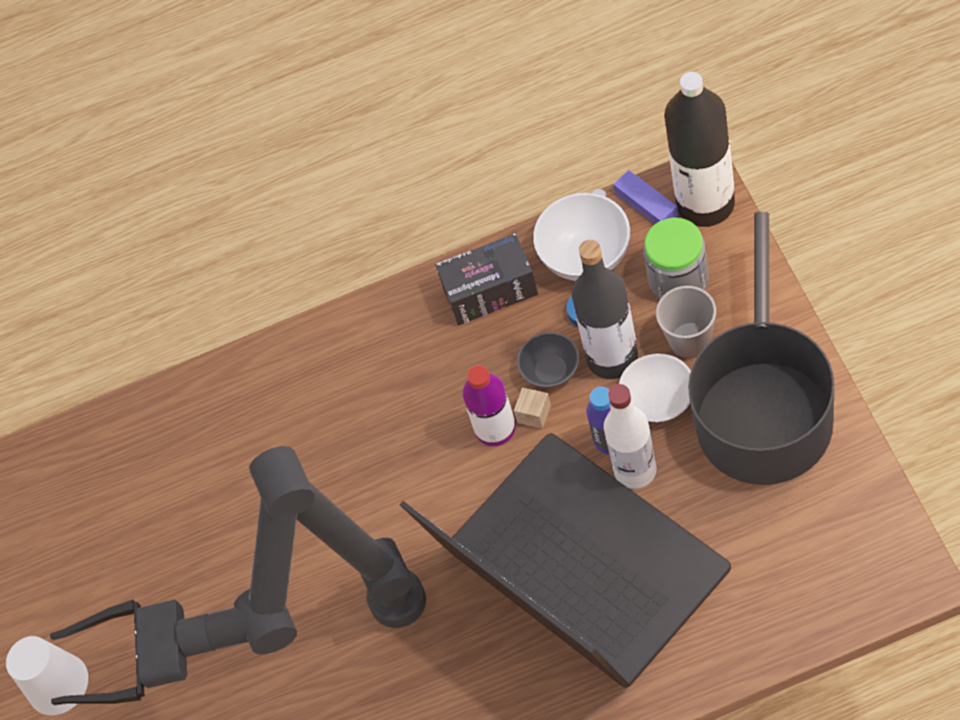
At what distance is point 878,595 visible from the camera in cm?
302.2

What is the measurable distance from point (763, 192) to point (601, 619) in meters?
1.261

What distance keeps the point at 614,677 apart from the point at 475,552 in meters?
0.300

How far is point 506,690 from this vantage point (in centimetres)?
303.8

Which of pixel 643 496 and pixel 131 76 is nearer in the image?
pixel 643 496

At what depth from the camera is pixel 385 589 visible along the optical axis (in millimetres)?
3001

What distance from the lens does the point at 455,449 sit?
10.591 ft

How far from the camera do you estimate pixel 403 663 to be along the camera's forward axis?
10.106 ft

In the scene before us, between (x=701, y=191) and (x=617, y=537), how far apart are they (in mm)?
531

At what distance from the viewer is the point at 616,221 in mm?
3335

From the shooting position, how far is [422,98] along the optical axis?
4.289 meters

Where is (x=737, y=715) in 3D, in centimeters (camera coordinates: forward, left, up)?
(360.2, -41.5, -57.2)

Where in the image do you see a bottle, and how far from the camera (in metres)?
(629, 440), 3.029 metres

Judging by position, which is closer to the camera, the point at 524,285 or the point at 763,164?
the point at 524,285

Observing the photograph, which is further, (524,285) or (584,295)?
(524,285)

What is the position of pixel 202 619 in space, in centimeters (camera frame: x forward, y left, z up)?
(281.1, 34.9, -32.6)

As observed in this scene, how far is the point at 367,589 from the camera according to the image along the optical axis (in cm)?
301.6

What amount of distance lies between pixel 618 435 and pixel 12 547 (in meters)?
0.916
